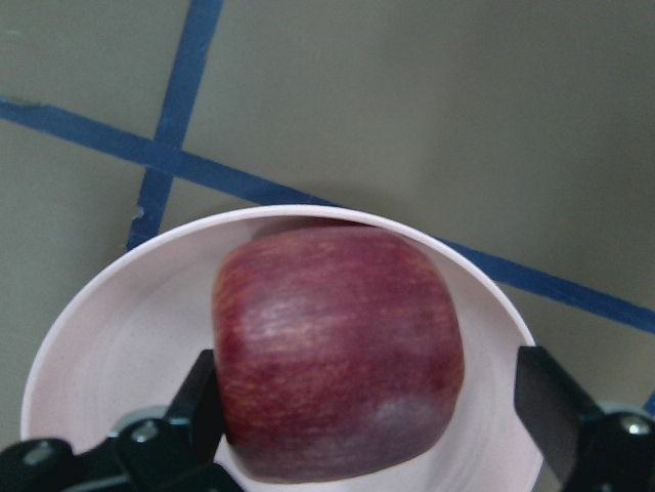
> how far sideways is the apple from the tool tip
left by 0.010 metres
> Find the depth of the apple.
0.119 metres
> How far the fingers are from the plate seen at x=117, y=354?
0.097 metres
